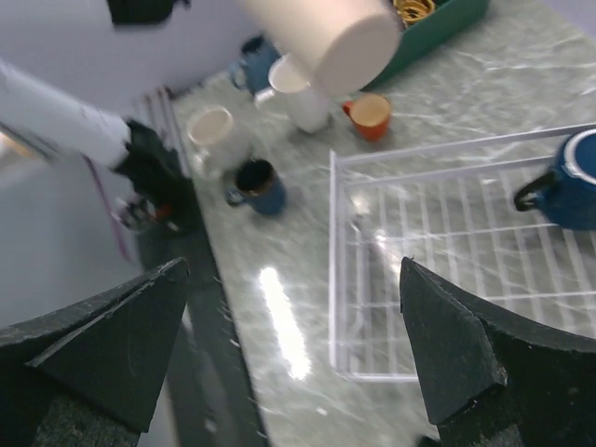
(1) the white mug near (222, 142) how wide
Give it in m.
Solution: Somewhere near 0.090 meters.
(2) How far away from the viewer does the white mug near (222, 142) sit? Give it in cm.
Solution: The camera is 59.1 centimeters from the white mug near (222, 142).
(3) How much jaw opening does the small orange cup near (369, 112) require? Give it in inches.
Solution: Best guess: 2.5 inches.
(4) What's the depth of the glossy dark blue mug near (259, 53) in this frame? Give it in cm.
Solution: It's 65.8 centimeters away.
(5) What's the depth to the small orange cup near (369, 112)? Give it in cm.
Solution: The depth is 56.7 centimeters.
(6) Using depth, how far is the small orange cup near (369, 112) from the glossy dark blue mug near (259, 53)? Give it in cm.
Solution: 24.4 centimeters
